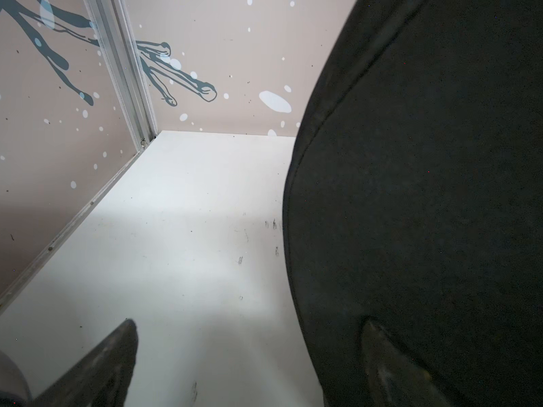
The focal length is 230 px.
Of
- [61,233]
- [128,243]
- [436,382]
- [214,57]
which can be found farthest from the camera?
[214,57]

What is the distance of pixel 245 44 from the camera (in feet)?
1.25

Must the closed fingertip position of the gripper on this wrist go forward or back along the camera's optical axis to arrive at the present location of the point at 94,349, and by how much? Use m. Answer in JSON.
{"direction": "back", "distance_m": 0.025}

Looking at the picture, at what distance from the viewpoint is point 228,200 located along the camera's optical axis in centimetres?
30.4

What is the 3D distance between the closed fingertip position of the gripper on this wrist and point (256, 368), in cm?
10.1

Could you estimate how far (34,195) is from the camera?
10.42 inches

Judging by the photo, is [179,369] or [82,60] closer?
[179,369]

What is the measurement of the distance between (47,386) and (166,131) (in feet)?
1.28

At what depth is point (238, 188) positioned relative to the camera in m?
0.33

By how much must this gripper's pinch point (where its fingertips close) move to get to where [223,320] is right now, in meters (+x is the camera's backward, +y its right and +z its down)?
(-0.098, -0.032, 0.045)

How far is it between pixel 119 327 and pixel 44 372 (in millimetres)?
153

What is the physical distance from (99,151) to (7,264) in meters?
0.20

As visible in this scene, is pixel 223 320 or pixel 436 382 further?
pixel 223 320

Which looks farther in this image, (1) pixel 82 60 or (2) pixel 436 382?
(1) pixel 82 60

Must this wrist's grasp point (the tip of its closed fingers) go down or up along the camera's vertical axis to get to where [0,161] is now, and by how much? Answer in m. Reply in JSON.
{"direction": "up", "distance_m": 0.093}

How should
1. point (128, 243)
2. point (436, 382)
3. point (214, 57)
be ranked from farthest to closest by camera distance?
point (214, 57) → point (128, 243) → point (436, 382)

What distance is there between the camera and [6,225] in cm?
23.6

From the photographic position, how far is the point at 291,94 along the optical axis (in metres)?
0.43

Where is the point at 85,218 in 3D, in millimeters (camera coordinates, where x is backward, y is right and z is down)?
(-265, -235, 18)

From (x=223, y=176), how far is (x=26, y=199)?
0.820 ft

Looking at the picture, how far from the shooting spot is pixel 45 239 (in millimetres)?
283

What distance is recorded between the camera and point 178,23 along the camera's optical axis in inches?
14.24

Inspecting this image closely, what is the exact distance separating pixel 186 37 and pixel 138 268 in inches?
14.26

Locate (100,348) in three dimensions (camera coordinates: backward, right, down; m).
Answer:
(-0.071, -0.057, 0.045)

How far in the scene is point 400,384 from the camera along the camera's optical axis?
0.08 m

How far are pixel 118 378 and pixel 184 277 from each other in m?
0.14

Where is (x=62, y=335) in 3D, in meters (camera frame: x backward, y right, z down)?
(-0.173, -0.173, 0.102)
